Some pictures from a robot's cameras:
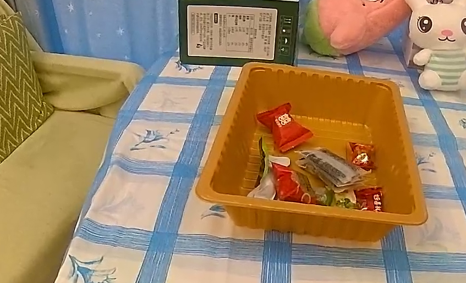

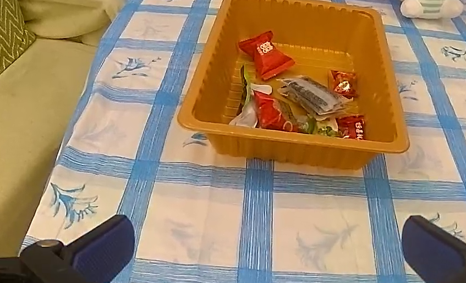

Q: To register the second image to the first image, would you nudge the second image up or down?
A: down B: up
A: A
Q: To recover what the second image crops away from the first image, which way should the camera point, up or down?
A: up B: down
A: A
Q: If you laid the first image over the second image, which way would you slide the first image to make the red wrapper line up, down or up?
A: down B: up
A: B
